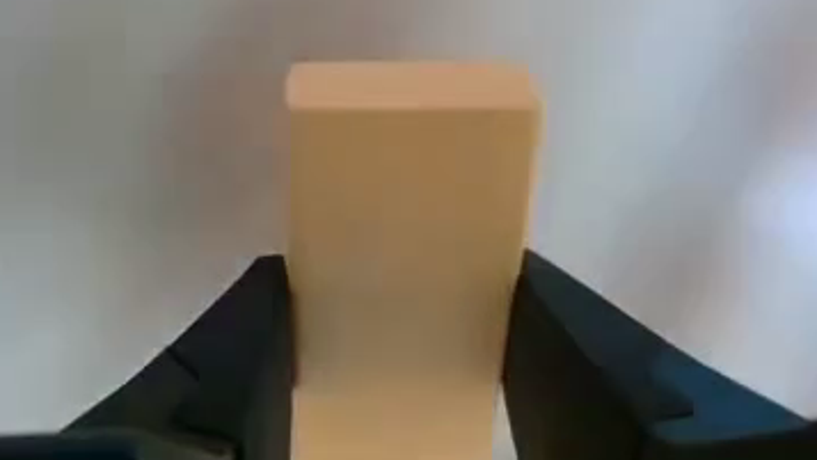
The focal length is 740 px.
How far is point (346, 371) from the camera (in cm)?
10.2
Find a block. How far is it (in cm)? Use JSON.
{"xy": [413, 131], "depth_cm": 8.8}
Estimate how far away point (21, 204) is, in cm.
12.1
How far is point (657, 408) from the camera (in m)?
0.063
